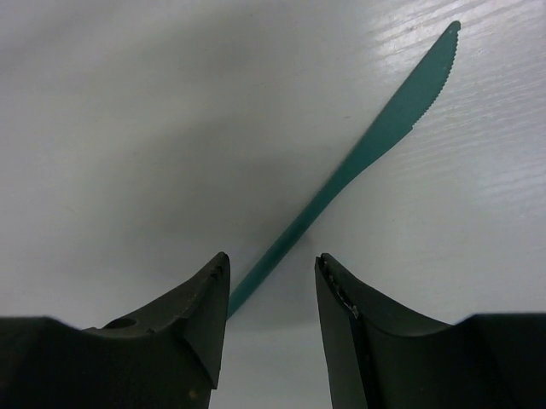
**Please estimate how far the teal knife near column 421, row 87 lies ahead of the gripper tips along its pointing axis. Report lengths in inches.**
Approx. 1.4 inches.

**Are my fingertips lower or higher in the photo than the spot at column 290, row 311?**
Higher.

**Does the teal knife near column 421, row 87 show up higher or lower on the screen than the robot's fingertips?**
Higher.

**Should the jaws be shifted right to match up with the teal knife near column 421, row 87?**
yep

